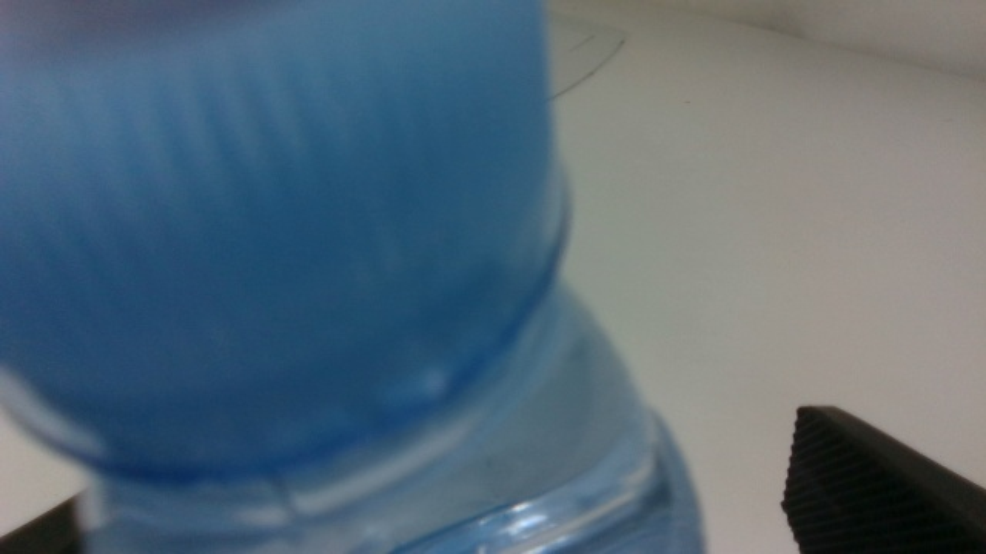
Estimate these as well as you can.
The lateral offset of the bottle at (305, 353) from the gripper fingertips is 72 mm left.
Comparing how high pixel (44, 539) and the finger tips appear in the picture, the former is lower.
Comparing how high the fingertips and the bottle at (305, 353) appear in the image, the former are lower.
